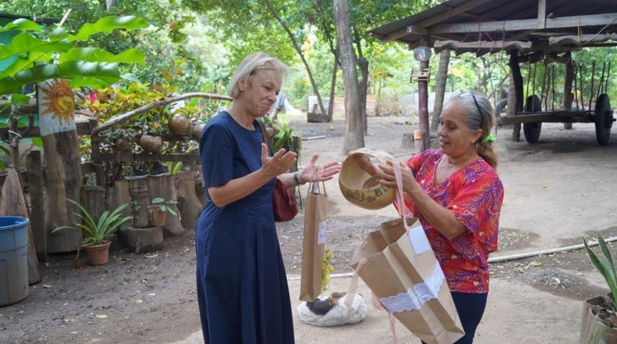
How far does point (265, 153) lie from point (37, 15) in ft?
31.0

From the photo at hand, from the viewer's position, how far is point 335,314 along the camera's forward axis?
3.97 m

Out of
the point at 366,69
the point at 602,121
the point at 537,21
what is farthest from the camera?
the point at 366,69

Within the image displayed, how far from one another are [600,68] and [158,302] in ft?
60.9

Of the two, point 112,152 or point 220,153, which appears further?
point 112,152

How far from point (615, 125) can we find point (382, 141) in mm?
7241

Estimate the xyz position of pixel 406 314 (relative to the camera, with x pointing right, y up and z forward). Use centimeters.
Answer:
(35, -51, 206)

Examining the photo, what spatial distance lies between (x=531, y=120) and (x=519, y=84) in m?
1.28

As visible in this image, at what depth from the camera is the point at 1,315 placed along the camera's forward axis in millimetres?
4492

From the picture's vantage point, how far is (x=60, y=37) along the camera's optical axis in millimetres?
4680

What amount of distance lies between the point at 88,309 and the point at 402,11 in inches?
493

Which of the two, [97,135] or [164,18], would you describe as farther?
[164,18]

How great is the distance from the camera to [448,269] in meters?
2.26

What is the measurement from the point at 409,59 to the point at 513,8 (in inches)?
643

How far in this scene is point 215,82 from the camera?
1089 centimetres

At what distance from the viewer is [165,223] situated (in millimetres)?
6500

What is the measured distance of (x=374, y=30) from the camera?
10609 millimetres

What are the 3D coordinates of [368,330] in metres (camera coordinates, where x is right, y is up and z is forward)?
(0.41, -1.08, 3.96)

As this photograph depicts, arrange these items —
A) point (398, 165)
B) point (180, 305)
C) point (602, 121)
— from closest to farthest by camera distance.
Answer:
point (398, 165) < point (180, 305) < point (602, 121)

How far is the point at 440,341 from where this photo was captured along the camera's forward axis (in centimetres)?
205

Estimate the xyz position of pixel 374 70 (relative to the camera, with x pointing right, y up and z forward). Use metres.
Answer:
(2.87, 4.39, 25.16)

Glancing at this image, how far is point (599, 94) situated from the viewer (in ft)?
43.0

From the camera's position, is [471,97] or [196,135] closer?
[471,97]
